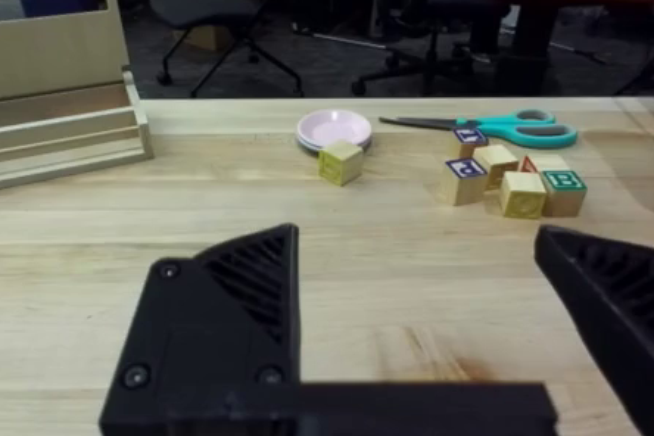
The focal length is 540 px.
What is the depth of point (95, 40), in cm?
57.5
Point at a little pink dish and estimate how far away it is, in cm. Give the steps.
Pixel: (329, 125)
Edge pixels: (297, 130), (369, 125)
Size in pixels = √((369 − 297)² + (130 − 125)²) = 72 px
True size ≈ 7.8 cm
Depth = focal length × true size ÷ size in pixels = 540 × 7.8 ÷ 72 = 58.5 cm
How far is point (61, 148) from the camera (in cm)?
55.0
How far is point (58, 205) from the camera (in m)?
0.49
